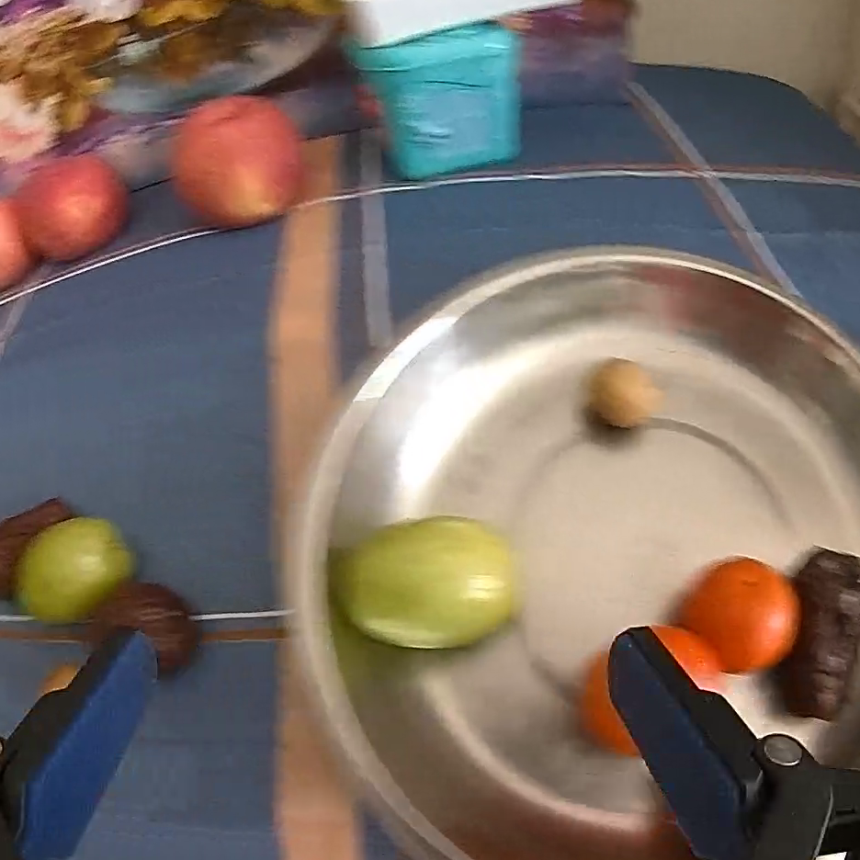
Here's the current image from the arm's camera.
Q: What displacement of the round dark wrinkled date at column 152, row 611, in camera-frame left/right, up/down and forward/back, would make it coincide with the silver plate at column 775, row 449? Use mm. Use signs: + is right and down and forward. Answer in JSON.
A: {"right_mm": 220, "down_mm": -53, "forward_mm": 8}
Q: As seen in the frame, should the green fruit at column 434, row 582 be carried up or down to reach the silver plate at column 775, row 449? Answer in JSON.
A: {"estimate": "up"}
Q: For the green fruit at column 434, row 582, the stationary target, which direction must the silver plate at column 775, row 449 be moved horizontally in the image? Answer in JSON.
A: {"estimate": "left"}
